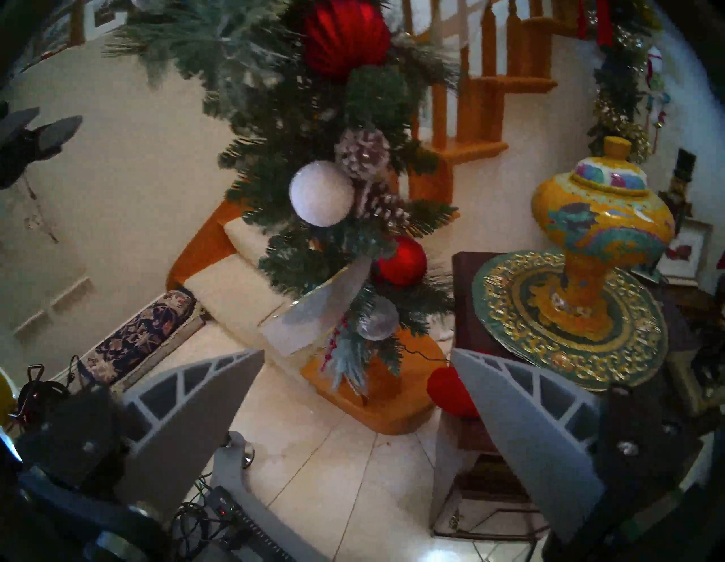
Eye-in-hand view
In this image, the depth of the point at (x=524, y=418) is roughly 0.067m.
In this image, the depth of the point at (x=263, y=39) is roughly 0.156m.
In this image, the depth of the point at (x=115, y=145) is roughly 1.071m.
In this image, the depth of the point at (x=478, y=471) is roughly 0.329m.
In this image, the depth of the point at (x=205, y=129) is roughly 1.370m.
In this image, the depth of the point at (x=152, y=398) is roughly 0.066m.
